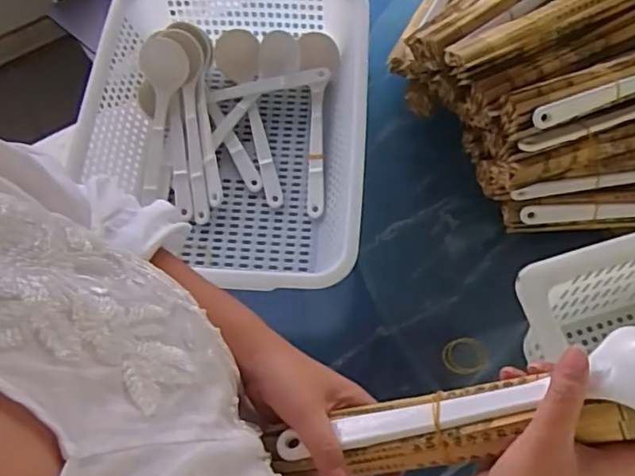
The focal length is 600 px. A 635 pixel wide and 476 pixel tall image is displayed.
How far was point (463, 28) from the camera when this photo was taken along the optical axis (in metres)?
0.70

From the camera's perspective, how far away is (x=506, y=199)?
0.72 m

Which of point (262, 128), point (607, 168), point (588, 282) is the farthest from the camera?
point (262, 128)

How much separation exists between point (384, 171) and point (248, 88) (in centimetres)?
23.3

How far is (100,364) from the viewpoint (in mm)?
283

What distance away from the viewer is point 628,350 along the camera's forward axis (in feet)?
1.14

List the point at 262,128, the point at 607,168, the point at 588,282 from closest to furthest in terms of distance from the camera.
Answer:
the point at 588,282 → the point at 607,168 → the point at 262,128

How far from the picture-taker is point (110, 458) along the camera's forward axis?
25.4 centimetres

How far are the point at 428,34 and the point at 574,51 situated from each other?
16.5cm

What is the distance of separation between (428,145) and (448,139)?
28mm

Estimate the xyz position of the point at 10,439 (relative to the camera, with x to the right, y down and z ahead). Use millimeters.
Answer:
(-115, 75, 222)

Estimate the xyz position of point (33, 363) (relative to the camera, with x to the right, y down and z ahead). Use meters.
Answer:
(-0.121, 0.054, 0.252)

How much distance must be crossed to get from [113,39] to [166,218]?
1.572 ft

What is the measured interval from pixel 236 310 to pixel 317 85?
1.636ft

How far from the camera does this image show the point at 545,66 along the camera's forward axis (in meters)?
0.67

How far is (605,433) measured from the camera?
0.34 metres

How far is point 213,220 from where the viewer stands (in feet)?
2.64

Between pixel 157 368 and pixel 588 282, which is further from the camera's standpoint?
pixel 588 282

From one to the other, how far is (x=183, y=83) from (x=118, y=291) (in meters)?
0.59

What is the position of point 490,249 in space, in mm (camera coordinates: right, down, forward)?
(224, 15, 776)

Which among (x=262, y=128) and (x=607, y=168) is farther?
(x=262, y=128)

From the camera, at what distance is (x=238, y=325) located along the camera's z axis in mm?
443

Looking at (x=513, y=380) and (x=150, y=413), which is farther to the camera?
(x=513, y=380)
